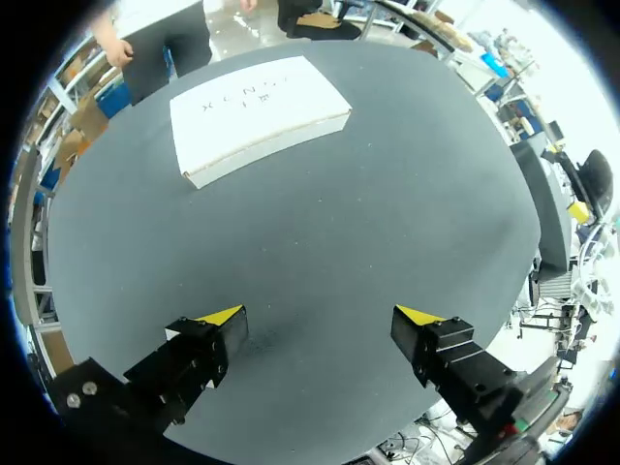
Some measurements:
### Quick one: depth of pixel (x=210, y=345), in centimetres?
About 6.9 centimetres from the camera.

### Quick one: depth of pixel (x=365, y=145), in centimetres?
About 24.8 centimetres from the camera.

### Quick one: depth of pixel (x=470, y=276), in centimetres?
About 24.6 centimetres from the camera.

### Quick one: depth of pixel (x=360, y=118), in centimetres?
About 25.6 centimetres from the camera.

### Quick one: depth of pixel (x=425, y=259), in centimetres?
About 23.6 centimetres from the camera.

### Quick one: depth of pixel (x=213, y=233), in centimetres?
About 19.9 centimetres from the camera.

